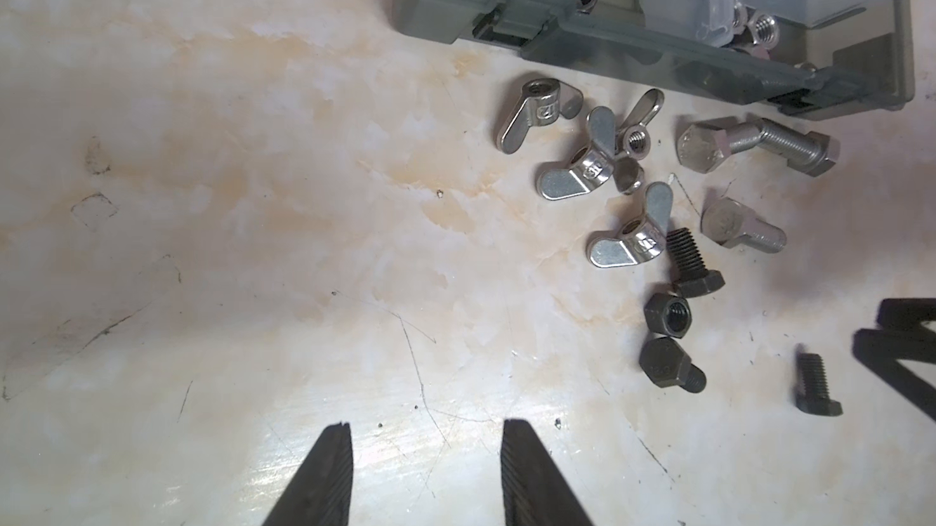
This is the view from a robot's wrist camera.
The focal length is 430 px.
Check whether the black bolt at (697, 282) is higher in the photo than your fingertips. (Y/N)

Y.

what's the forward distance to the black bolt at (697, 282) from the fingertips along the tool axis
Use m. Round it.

Approximately 0.12m.

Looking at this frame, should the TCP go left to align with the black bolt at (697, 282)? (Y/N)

N.

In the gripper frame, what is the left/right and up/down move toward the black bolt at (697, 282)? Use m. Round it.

Right 0.15m and down 0.04m.

